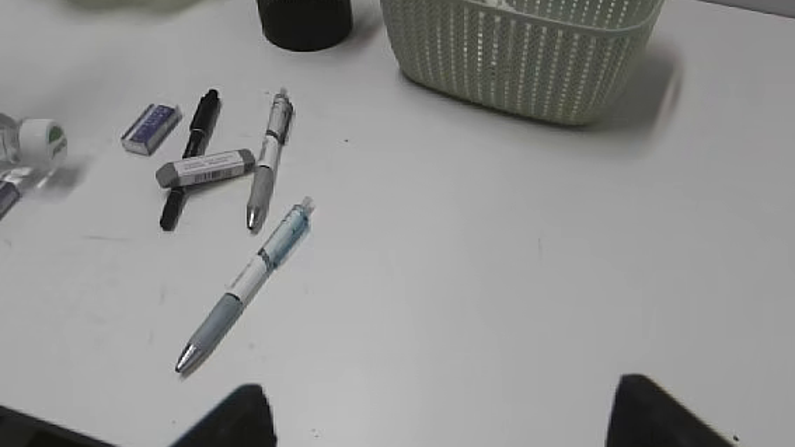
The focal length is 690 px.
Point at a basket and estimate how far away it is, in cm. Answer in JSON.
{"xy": [537, 49], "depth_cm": 46.5}
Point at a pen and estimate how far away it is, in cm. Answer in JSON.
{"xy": [288, 233], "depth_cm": 43.9}
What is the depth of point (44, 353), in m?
0.39
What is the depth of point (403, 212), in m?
0.46
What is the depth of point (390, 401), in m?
0.37
